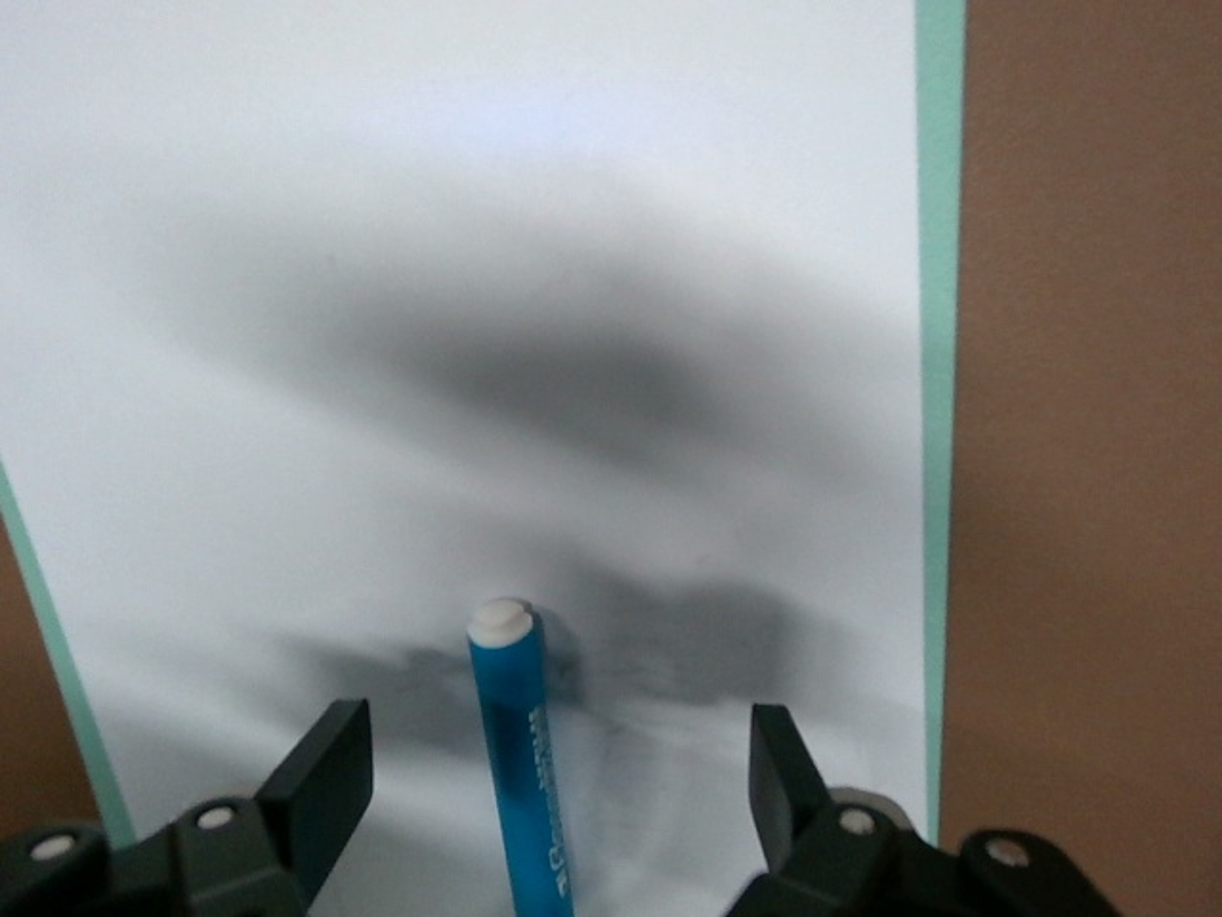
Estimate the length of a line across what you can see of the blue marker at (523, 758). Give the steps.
True size ≈ 1.5 cm
Edges: (489, 762), (551, 755)
Size in pixels = √((551 - 489)² + (762 - 755)²) = 62 px
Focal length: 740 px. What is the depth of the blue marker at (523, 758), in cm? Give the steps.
Depth = focal length · true size / size in pixels = 740 · 1.5 / 62 = 17.9 cm
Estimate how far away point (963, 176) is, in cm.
15.4
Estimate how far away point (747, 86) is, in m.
0.148
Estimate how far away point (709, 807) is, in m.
0.193
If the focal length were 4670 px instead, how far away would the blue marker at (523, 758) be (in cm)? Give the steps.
Depth = focal length · true size / size in pixels = 4670 · 1.5 / 62 = 113.0 cm
